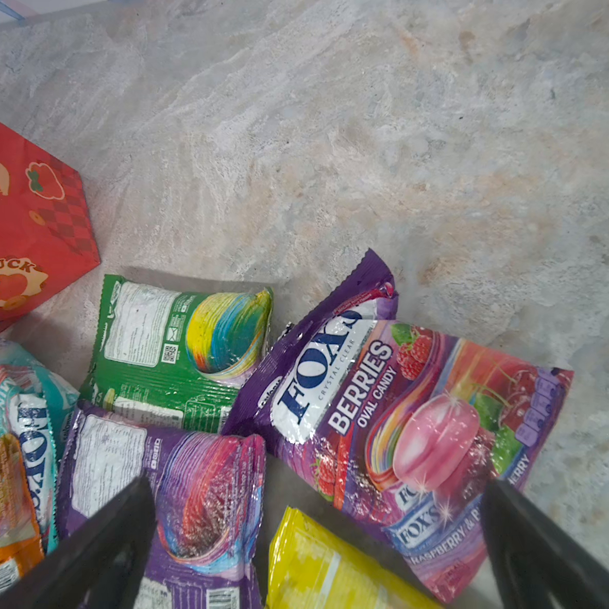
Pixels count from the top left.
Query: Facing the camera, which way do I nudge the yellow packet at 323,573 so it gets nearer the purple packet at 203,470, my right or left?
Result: Right.
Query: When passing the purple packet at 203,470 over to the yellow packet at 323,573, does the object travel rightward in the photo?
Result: Yes.
